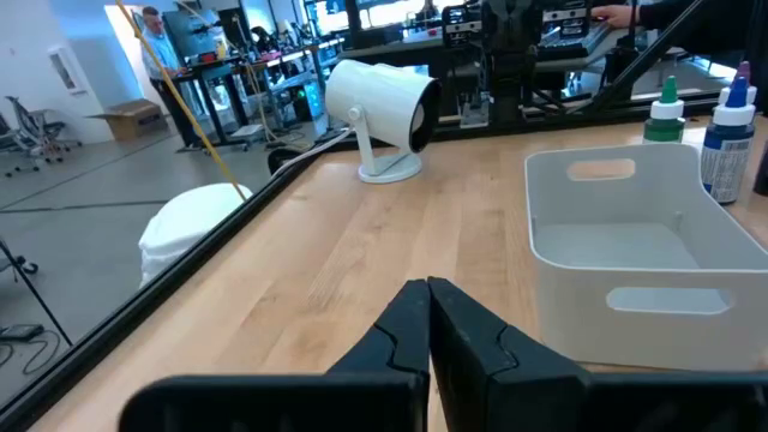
<question>What distance is the blue-tipped bottle near (726, 147) from the camera at? No need to be exact.</question>
<answer>Around 37 cm</answer>
<question>To get my fingers lined up with the green-tipped bottle near (666, 117), which way and how far do I move sideways? No need to be exact.</question>
<answer>Right: 29 cm</answer>
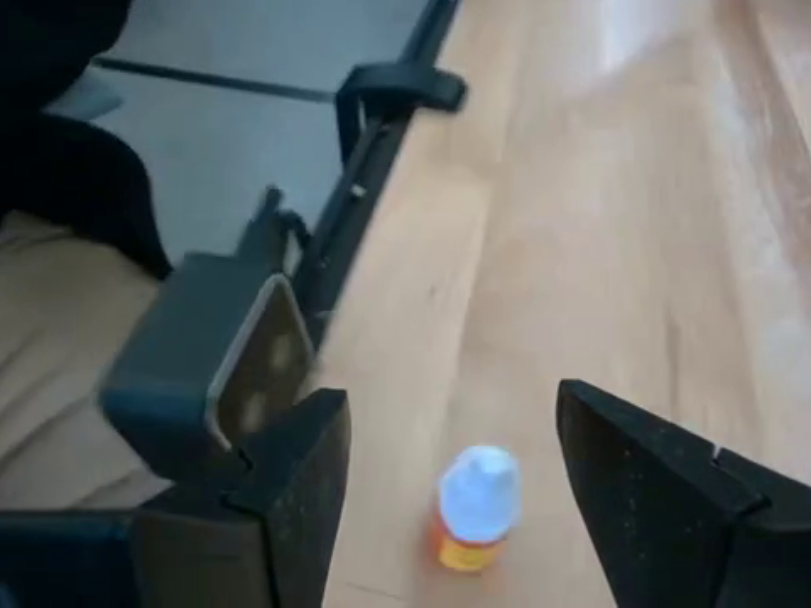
<question>What distance is the orange food coloring bottle near (473, 505) from the camera at? No need to be exact.</question>
<answer>Around 11 cm</answer>
<question>To get my fingers lined up with the grey box near (223, 365), which way and how far do I move sideways? No need to be exact.</question>
<answer>Left: 5 cm</answer>
